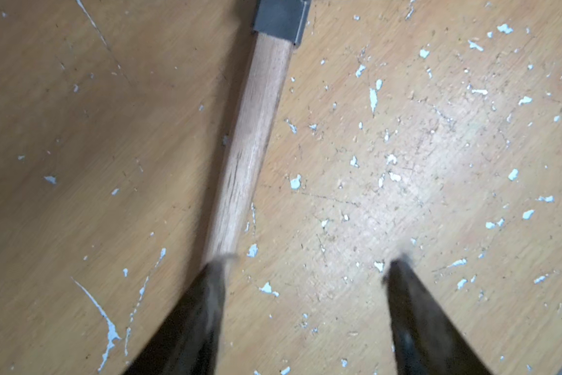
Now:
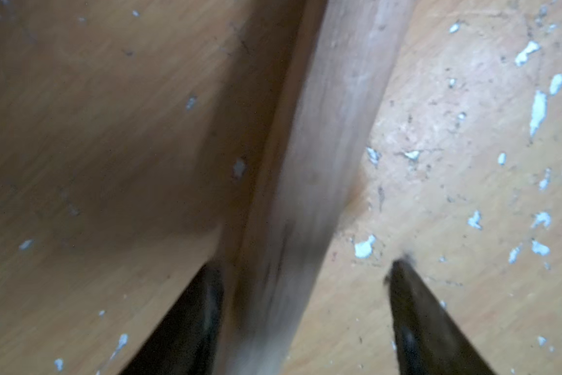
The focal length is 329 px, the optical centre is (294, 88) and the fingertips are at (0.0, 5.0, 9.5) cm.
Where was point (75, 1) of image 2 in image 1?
[149, 64]
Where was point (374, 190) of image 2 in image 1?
[296, 147]
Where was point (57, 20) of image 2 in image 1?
[141, 73]
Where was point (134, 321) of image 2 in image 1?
[169, 238]
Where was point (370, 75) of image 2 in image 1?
[270, 86]
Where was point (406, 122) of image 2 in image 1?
[307, 109]
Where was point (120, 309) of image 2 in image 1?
[162, 231]
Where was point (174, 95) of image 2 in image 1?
[193, 104]
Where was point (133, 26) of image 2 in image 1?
[175, 73]
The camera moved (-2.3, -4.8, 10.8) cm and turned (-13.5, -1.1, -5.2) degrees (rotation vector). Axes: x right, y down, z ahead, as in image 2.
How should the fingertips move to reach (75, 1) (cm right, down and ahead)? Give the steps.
Same point in image 1: (149, 64)
Lens distortion: small
With the camera's turn undone = (149, 64) rotated by (13.5, 1.1, 5.2) degrees = (156, -30)
Shift in x = 156 - 75 = 81 px
Pixels from centre = 156 - 294 = -138 px
Depth = (focal length × move right - pixels from centre × move ahead) / shift = (329 × (-2.3) - (-138) × 10.8) / 81 = (-756.7 - (-1490.4)) / 81 = 733.7 / 81 = 9.1 cm
Right of the camera ≈ -6.1 cm
Down from the camera ≈ -2.2 cm
From the fingertips = (right, down, depth) - fingertips = (-6.1, -2.2, 9.1) - (0.0, 5.0, 9.5) = (-6.1, -7.2, -0.4) cm
Is that point where the fingertips would close? no
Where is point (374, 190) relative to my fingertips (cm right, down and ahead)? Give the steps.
Same point in image 1: (296, 147)
Lens distortion: small
With the camera's turn undone = (296, 147) rotated by (13.5, 1.1, 5.2) degrees = (300, 69)
Shift in y = 69 - 190 = -121 px
Pixels from centre = 69 - 88 = -19 px
Depth = (focal length × move down - pixels from centre × move ahead) / shift = (329 × (-4.8) - (-19) × 10.8) / (-121) = (-1579.2 - (-205.2)) / (-121) = -1374 / (-121) = 11.4 cm
Right of the camera ≈ 2.7 cm
Down from the camera ≈ 3.3 cm
From the fingertips = (right, down, depth) - fingertips = (2.7, 3.3, 11.4) - (0.0, 5.0, 9.5) = (2.7, -1.7, 1.9) cm
Is that point where the fingertips would close? no
